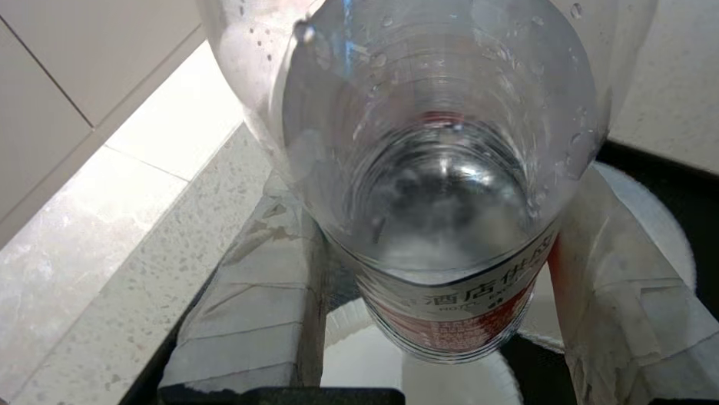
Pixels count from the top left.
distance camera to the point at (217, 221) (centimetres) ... 25.4
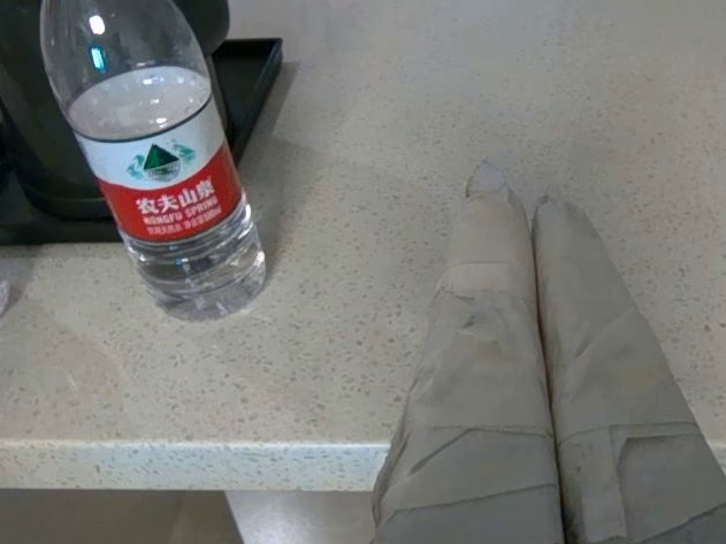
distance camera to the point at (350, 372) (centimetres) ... 36.2
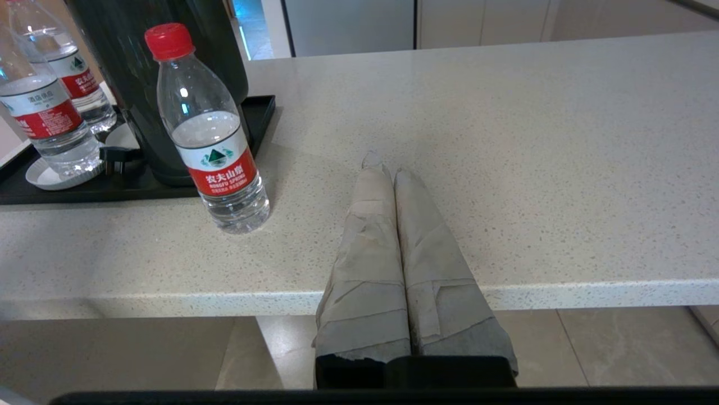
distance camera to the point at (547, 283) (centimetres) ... 31.4
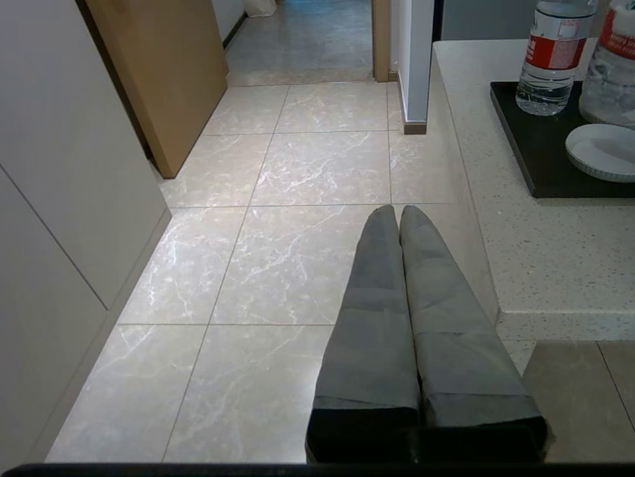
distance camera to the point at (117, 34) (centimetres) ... 169.0
